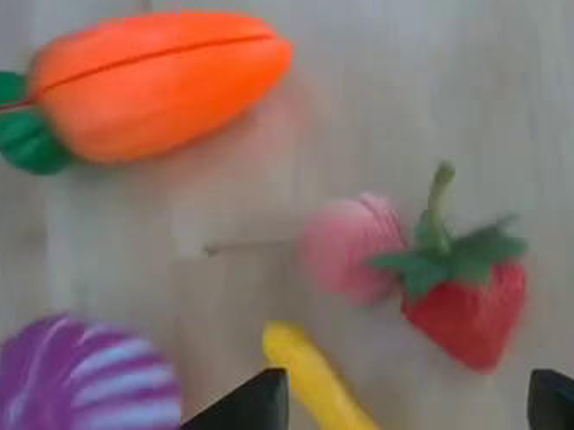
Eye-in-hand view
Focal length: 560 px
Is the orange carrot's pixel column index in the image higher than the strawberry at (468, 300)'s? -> no
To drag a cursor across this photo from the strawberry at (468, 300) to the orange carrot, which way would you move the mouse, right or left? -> left
